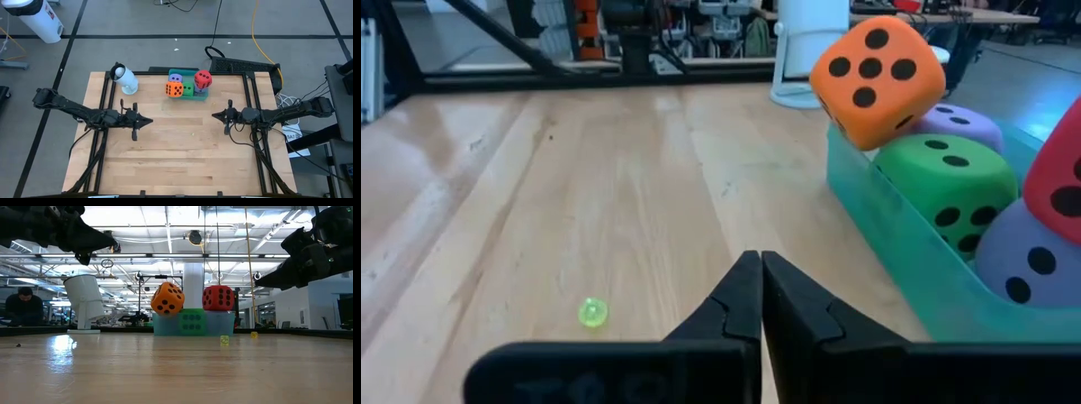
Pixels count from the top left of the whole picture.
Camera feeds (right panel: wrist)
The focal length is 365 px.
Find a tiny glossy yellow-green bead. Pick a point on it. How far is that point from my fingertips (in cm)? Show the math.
Where the fingertips would meet: at (758, 264), depth ≈ 10.9 cm
Tiny glossy yellow-green bead: at (594, 312), depth ≈ 23.1 cm
Ahead = object depth - fingertip depth = 23.1 - 10.9 = 12.2 cm
Right of the fingertips ≈ -9.2 cm
Down from the fingertips ≈ 5.2 cm
Total distance = √(ahead² + right² + down²) = √(12.2² + (-9.2)² + 5.2²) = 16.1 cm
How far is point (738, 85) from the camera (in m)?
0.66
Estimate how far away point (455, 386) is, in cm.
19.8
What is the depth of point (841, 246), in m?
0.31
